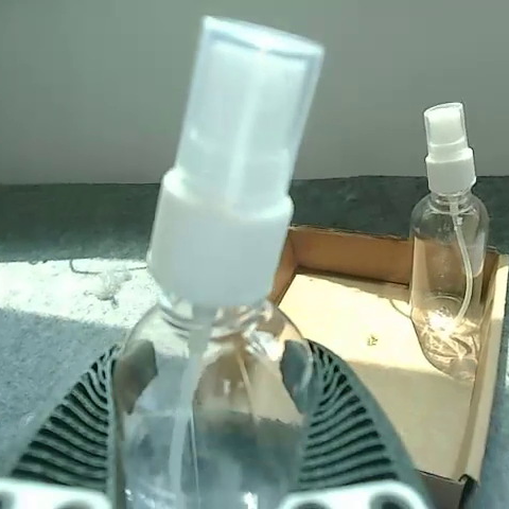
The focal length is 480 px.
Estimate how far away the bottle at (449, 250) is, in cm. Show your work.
True size ≈ 15.6 cm
Edge pixels: (449, 103), (449, 374)
Apparent size = 374 − 103 = 271 px
Depth = focal length × true size / apparent size = 480 × 15.6 / 271 = 27.6 cm
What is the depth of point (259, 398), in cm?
10.2
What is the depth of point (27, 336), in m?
0.40
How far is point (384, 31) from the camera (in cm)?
36.8
